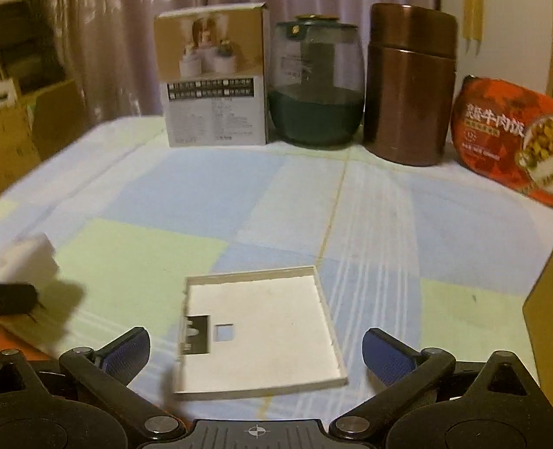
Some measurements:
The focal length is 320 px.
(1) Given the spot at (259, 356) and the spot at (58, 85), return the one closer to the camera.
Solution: spot at (259, 356)
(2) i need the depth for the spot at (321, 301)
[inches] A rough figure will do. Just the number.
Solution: 8
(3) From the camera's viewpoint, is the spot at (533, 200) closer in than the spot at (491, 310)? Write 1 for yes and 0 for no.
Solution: 0
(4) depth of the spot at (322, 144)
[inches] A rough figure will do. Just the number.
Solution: 16
